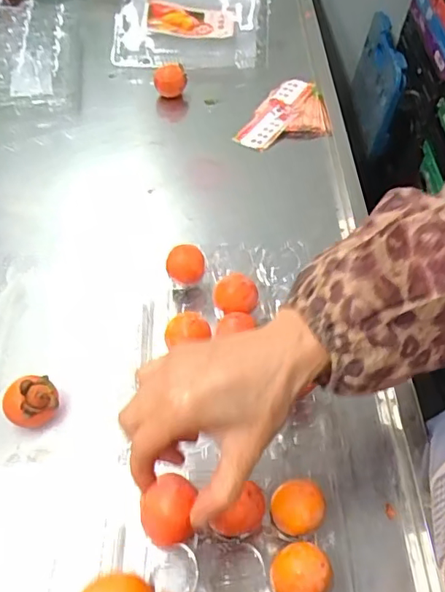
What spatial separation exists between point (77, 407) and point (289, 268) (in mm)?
248

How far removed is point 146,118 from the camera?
74.3 centimetres

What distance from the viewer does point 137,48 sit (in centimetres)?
80.5

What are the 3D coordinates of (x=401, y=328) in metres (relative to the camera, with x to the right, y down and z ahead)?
(0.102, 0.019, 0.303)

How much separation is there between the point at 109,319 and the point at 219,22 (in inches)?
20.93

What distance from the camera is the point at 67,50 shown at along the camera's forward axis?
788 mm

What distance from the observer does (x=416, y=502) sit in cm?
40.6

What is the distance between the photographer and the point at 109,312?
20.63 inches

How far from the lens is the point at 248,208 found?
2.090 ft

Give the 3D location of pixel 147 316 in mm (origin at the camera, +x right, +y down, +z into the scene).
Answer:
(-76, 21, 539)

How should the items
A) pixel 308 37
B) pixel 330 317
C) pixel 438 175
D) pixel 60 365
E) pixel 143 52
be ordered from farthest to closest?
1. pixel 438 175
2. pixel 308 37
3. pixel 143 52
4. pixel 60 365
5. pixel 330 317

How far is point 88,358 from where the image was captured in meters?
0.476

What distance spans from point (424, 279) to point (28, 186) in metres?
0.491

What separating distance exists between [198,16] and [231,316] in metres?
0.558

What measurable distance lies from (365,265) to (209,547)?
0.229 meters

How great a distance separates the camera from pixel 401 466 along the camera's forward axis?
42.1 cm

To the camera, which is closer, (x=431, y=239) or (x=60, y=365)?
(x=431, y=239)

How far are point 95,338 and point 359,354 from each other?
27.4cm

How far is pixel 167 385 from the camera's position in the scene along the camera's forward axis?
305mm

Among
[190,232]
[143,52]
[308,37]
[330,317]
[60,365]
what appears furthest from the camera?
[308,37]

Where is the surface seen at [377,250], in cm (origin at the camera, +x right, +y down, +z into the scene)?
(8.9, -2.6, 30.8)

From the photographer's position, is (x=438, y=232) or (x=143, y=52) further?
(x=143, y=52)

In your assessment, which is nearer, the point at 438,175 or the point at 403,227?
the point at 403,227
